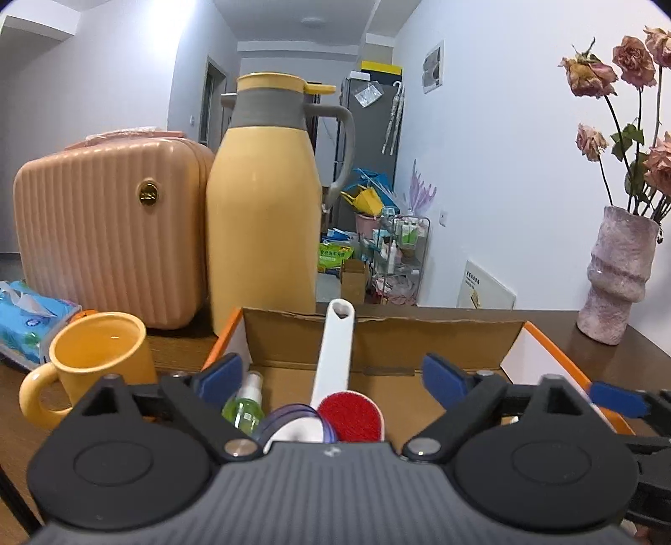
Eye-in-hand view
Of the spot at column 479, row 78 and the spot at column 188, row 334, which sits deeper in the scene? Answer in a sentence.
Of the spot at column 479, row 78 and the spot at column 188, row 334, the one farther from the camera is the spot at column 479, row 78.
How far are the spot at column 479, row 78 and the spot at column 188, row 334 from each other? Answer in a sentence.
The estimated distance from the spot at column 188, row 334 to the spot at column 479, row 78 is 163.6 cm.
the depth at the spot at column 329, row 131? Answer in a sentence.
The z-distance from the camera to the spot at column 329, row 131 is 392.7 cm.
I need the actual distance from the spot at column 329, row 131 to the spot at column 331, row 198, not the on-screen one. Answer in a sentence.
The actual distance between the spot at column 329, row 131 and the spot at column 331, row 198 is close to 405.4 cm.
